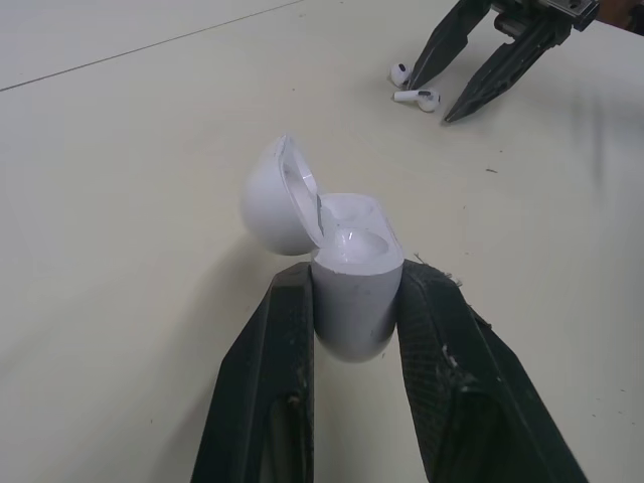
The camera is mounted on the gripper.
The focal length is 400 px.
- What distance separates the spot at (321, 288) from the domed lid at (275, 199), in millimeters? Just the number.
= 22
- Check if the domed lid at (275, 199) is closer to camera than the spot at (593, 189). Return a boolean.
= True
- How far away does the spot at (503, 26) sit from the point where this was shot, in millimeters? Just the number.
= 246
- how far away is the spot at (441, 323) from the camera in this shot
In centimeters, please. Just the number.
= 6.8
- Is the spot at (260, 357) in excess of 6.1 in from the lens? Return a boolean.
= False
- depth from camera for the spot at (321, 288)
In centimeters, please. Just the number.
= 8.4
